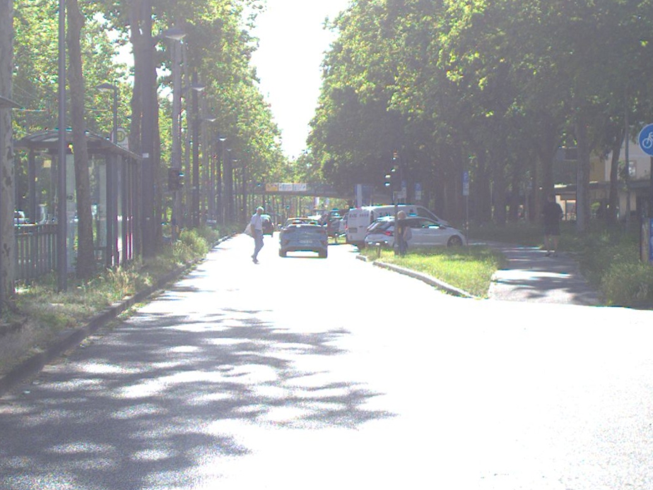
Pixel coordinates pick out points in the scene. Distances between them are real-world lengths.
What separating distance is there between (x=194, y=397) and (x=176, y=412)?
1.28 meters

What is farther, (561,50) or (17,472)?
(561,50)

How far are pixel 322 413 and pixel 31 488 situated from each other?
4702mm

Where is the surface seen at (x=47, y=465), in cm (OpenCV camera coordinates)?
(-169, 132, 1305)

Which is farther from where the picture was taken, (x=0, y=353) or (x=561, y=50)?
(x=561, y=50)

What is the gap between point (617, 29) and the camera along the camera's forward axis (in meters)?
58.6

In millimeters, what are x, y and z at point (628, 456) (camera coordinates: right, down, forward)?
(1885, 1312, 13568)

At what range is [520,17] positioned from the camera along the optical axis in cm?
5553

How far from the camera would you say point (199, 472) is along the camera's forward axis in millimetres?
12695

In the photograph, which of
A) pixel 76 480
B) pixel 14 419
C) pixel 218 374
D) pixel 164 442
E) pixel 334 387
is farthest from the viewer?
pixel 218 374

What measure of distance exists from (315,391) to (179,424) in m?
2.88

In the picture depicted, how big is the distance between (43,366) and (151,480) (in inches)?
274

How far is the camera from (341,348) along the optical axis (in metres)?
23.9

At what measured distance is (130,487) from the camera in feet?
39.1

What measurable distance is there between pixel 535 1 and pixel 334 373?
32.7 m

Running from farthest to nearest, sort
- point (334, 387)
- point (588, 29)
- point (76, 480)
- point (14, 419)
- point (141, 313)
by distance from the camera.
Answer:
1. point (588, 29)
2. point (141, 313)
3. point (334, 387)
4. point (14, 419)
5. point (76, 480)

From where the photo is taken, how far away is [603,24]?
2293 inches

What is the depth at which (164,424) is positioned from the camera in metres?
15.5

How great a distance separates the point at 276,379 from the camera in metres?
19.4

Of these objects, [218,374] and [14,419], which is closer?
[14,419]

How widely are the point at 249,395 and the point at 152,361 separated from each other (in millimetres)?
4002

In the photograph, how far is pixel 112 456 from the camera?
44.3 feet

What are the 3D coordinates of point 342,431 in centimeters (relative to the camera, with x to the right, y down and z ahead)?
(11, 129, 1503)
